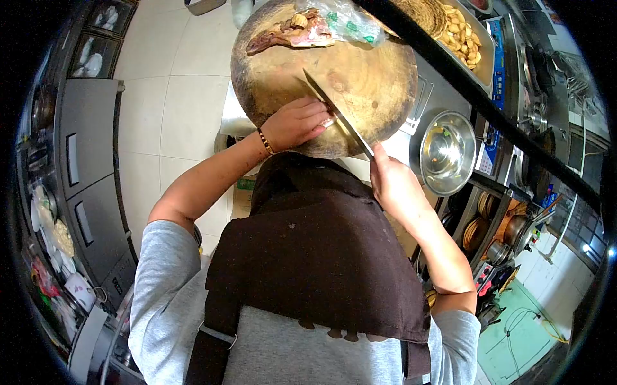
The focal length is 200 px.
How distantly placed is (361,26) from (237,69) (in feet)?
0.84

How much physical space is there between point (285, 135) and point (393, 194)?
0.652ft

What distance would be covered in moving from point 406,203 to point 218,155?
0.30 meters

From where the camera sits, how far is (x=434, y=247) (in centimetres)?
25.2

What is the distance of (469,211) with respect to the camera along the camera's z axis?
44.37 inches

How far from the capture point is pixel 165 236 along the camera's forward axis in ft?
0.67

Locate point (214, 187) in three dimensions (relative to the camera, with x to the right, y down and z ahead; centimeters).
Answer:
(-16.7, -1.3, 29.9)

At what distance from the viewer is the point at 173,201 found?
0.25m

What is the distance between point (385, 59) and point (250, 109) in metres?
0.31

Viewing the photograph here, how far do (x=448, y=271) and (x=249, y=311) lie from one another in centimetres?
29.8

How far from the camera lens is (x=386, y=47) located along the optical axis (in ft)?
1.08

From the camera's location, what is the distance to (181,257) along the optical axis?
20.1 centimetres

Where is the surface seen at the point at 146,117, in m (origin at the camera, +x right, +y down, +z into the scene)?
(-1.185, -0.548, 0.923)

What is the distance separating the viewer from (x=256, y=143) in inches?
12.71

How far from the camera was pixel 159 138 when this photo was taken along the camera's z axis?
3.342 feet

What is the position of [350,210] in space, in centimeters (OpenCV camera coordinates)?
(4.7, 2.0, 25.5)

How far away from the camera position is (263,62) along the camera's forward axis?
312 millimetres
